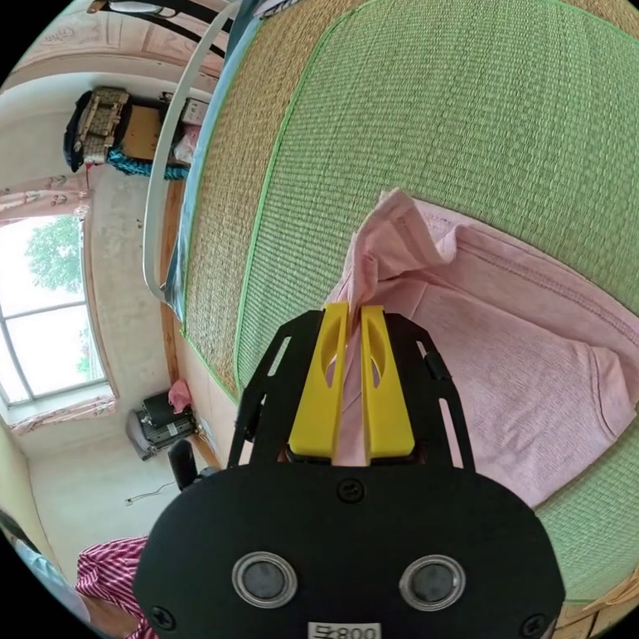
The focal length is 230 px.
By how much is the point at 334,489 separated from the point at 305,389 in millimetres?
36

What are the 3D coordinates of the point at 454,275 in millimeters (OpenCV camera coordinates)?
(105, -34, 159)

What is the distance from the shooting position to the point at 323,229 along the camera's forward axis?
0.239m

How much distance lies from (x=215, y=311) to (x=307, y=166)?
318 mm

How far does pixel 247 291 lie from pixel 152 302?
286.6 cm

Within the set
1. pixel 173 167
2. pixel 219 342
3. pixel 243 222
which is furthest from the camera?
pixel 173 167

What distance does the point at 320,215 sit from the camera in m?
0.239

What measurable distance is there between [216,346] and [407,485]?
0.478 metres

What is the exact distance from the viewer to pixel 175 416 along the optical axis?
3021 millimetres

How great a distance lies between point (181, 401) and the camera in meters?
2.912

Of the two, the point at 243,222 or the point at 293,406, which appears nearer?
the point at 293,406

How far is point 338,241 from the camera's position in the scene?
0.229 metres

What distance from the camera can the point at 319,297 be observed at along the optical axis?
0.254 meters

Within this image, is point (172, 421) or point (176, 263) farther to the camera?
point (172, 421)

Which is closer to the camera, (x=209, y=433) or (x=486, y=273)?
(x=486, y=273)

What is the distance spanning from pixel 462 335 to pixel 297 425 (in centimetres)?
15.4

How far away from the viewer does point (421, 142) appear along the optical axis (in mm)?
153

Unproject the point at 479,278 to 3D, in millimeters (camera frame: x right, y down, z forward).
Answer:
(121, -31, 148)

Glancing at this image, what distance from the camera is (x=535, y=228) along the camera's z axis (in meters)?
0.111

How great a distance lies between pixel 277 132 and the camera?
26.5 cm

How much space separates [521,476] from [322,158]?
388 mm

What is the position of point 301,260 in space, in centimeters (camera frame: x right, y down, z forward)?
(-2.2, -6.8, 26.7)

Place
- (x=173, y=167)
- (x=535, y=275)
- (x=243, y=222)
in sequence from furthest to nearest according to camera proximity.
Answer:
(x=173, y=167), (x=243, y=222), (x=535, y=275)
